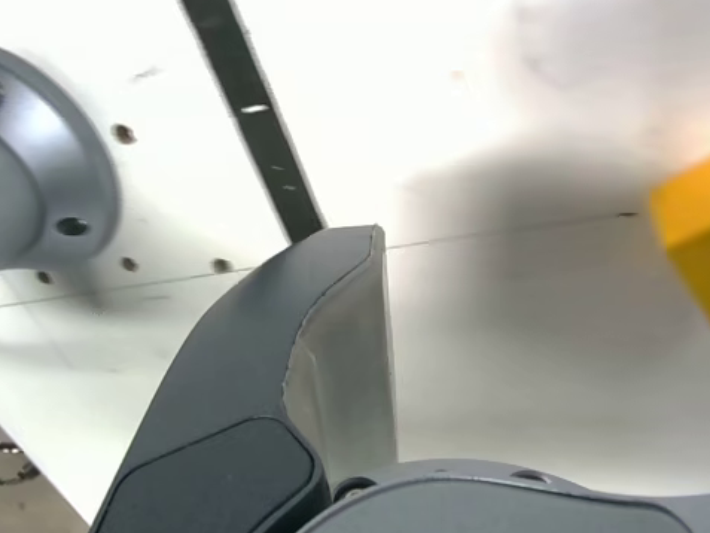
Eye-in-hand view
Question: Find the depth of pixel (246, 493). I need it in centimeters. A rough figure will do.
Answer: 7

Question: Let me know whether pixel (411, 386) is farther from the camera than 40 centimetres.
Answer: No.

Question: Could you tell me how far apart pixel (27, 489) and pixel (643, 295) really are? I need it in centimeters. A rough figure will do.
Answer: 259

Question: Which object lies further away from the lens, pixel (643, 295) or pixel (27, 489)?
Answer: pixel (27, 489)

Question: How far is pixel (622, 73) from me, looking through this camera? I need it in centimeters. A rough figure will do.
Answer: 18

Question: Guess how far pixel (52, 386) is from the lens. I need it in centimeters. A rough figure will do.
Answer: 37

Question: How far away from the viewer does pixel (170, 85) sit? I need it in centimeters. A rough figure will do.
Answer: 23

